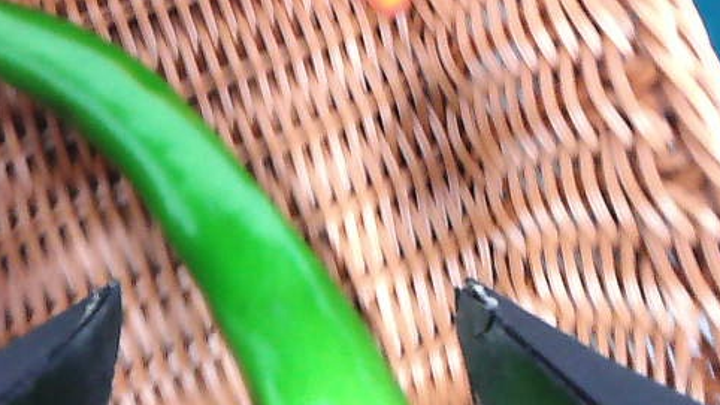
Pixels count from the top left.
Determine the left-right offset of the pepper at column 206, row 202 from the fingertips. Answer in centimeters.

left 1.8 cm

Along the tool's pointing axis, how far past the tip is the pepper at column 206, row 202? Answer in centimeters.

2.0 cm

